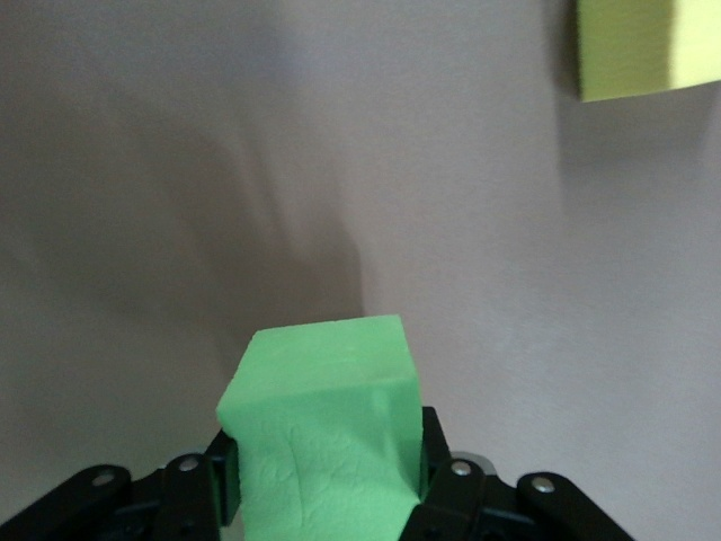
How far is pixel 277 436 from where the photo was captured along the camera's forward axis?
0.406ft

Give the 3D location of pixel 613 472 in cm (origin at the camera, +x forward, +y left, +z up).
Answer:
(25.3, -14.6, -11.5)

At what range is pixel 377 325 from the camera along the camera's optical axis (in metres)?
0.166

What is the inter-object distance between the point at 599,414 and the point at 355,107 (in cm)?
20.8

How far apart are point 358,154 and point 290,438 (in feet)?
0.410

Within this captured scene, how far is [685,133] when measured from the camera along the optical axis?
0.641 feet

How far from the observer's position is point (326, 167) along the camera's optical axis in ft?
0.646

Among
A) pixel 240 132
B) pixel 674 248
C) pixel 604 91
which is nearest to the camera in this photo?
pixel 604 91

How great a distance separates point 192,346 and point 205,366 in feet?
0.042

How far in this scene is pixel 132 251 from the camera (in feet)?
0.677

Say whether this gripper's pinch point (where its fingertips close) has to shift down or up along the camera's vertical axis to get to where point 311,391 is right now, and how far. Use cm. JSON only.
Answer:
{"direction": "up", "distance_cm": 3.0}

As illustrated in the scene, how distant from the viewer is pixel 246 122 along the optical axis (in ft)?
0.625

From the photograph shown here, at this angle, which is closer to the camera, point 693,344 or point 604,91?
point 604,91

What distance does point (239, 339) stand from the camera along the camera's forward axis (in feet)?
0.726

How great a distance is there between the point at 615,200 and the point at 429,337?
0.361 feet

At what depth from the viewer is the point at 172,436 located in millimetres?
238

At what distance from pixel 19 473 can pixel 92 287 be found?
0.409 ft

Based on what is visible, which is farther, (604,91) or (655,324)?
(655,324)

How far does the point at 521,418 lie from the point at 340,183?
6.32 inches

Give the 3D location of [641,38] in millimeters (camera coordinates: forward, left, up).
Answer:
(142, -91, 77)

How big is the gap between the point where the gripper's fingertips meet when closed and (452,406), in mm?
93

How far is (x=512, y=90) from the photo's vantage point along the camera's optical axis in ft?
0.619

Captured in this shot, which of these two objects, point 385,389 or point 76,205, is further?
point 76,205

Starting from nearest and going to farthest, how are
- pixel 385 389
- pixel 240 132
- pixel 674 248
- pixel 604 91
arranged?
pixel 385 389 → pixel 604 91 → pixel 240 132 → pixel 674 248

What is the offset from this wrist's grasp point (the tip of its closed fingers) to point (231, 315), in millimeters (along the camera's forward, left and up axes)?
(53, 56, 43)

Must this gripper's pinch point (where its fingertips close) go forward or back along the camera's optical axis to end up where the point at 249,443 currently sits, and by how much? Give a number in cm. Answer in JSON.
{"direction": "back", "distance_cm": 4.0}

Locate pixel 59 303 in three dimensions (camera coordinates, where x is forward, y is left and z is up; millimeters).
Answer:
(213, 150, -14)
